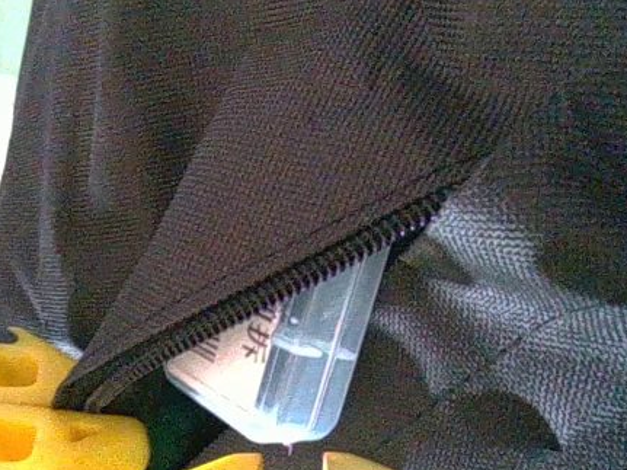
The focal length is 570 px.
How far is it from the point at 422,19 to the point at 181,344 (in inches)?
2.75

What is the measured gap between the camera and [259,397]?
10.4 cm

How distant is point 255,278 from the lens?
9.5 centimetres

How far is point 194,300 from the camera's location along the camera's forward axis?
101 millimetres

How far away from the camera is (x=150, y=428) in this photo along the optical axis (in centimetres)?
12.9

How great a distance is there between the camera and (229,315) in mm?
99

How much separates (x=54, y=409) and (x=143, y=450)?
22mm

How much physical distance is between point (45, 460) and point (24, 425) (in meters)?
0.010

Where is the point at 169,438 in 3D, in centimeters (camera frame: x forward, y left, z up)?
(13.2, 3.4, -4.9)

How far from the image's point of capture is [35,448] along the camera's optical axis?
110 mm

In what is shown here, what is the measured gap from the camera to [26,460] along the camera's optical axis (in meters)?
0.108

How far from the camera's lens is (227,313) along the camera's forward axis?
0.325 ft

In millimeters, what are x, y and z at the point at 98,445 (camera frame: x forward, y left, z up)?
(116, 46, -45)

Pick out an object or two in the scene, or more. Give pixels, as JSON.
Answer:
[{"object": "clear plastic box", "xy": [296, 344]}]
